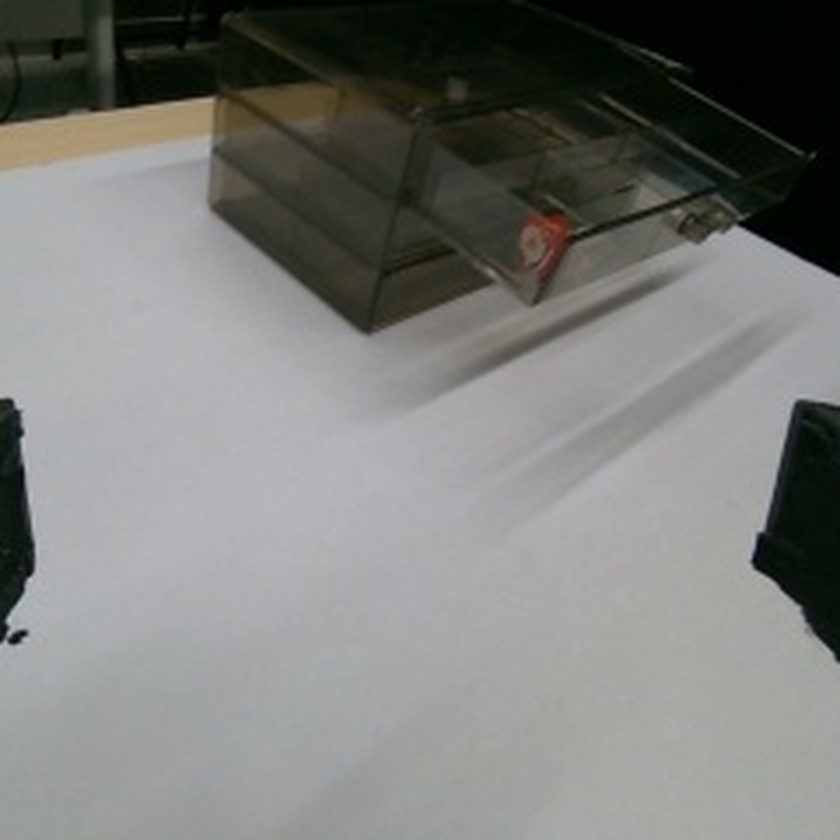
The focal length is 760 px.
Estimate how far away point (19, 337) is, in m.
0.32
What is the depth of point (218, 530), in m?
0.26
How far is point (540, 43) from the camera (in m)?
0.47
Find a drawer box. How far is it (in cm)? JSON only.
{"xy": [446, 159], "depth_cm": 29.4}
